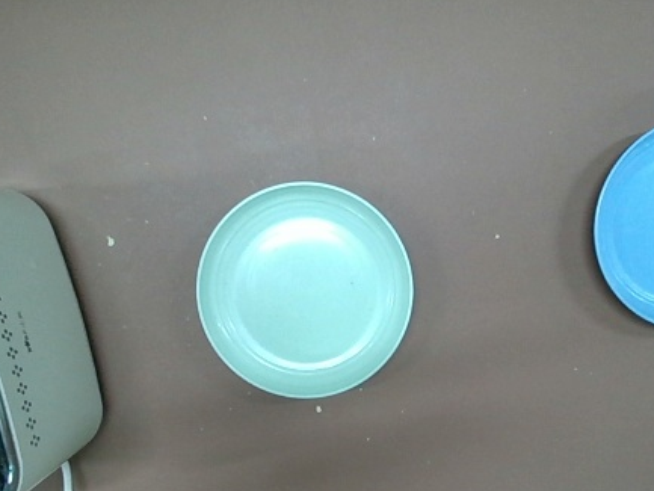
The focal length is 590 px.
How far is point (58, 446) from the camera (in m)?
0.46
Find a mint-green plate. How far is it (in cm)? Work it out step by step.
Location: (302, 274)
Endpoints: (228, 214), (381, 366)
Size in the image = √((381 − 228)² + (366 − 214)²) = 216 px
Real size ≈ 19.9 cm
Distance = focal length × real size / size in the image = 590 × 19.9 / 216 = 54.4 cm
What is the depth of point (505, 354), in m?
0.57
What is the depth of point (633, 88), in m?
0.54
